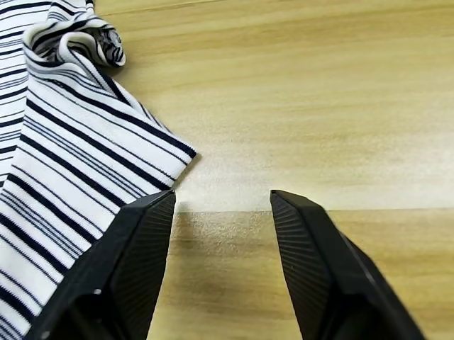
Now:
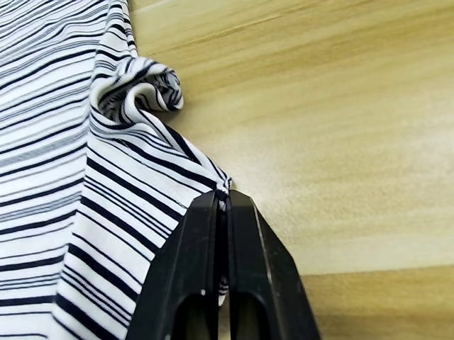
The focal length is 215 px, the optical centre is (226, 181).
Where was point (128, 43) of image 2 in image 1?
[86, 1]
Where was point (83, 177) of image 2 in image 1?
[23, 117]
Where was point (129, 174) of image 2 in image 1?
[65, 114]
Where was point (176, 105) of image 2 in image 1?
[119, 62]
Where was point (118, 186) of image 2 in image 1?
[55, 125]
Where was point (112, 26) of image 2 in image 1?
out of view
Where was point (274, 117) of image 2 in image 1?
[202, 86]
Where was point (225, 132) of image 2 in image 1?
[159, 93]
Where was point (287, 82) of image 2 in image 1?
[219, 57]
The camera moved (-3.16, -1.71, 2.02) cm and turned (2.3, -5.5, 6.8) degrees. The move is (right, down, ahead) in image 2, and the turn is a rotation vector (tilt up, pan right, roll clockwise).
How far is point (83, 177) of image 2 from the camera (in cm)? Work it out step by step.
In image 1: (23, 117)
Lens distortion: small
Without the rotation = (23, 117) rotated by (-2.3, 5.5, -6.8) degrees = (55, 152)
Disparity in x = 55 - 83 = -28 px
Pixels from centre = 55 - 226 = -171 px
Depth = (focal length * move right - pixels from centre * move ahead) / disparity = (215 * (-3.16) - (-171) * 2.02) / (-28) = (-679.4 - (-345.42)) / (-28) = -333.98 / (-28) = 11.9 cm
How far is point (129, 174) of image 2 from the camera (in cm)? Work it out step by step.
In image 1: (65, 114)
Lens distortion: small
Without the rotation = (65, 114) rotated by (-2.3, 5.5, -6.8) degrees = (91, 144)
Disparity in x = 91 - 129 = -38 px
Pixels from centre = 91 - 226 = -135 px
Depth = (focal length * move right - pixels from centre * move ahead) / disparity = (215 * (-3.16) - (-135) * 2.02) / (-38) = (-679.4 - (-272.7)) / (-38) = -406.7 / (-38) = 10.7 cm
